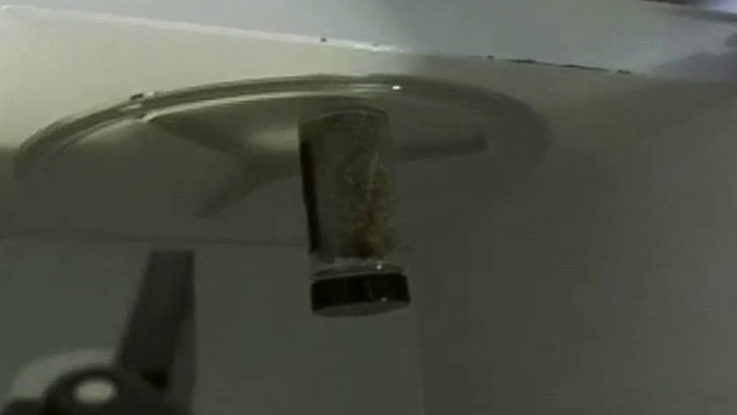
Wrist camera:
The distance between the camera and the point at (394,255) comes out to 0.474 m.
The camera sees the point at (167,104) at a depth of 0.442 m.
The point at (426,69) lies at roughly 0.444 m from the camera.
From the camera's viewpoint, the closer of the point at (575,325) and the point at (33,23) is the point at (33,23).
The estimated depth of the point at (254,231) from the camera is 0.701 m.
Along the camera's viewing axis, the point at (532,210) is 0.648 m out.
